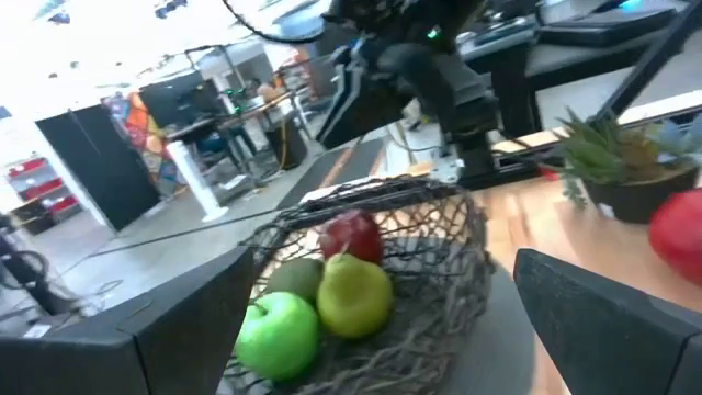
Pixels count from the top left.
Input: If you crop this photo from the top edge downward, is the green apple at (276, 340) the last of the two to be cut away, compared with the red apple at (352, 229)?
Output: Yes.
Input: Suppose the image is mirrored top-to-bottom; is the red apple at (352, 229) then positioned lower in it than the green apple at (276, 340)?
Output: Yes.
